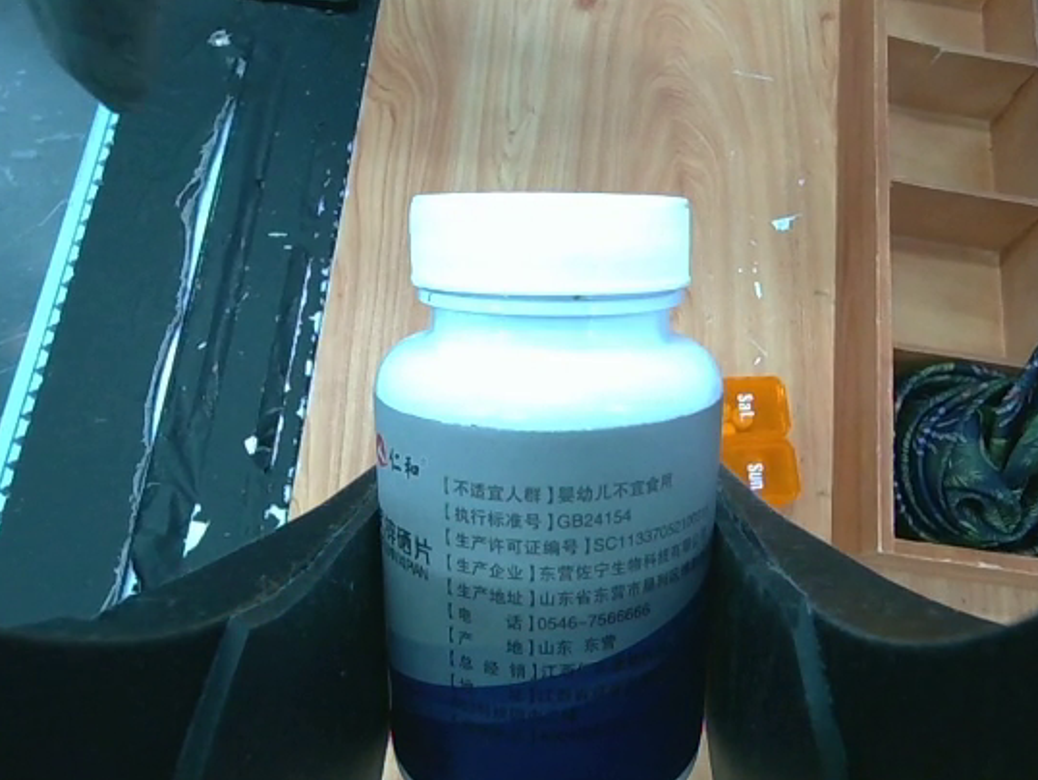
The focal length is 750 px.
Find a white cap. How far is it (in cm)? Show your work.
Location: (479, 242)
Edges: (411, 244), (689, 244)
Size in the image = 689 - 411 = 278 px
Physical size: about 3.6 cm
Depth = focal length * physical size / size in the image = 750 * 3.6 / 278 = 9.7 cm
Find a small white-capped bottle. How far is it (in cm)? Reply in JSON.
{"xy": [550, 416], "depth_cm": 8.7}
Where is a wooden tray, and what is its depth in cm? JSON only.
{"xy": [984, 153], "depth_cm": 41.3}
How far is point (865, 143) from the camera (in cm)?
36.9
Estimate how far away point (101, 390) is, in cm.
33.2
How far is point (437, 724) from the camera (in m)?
0.10
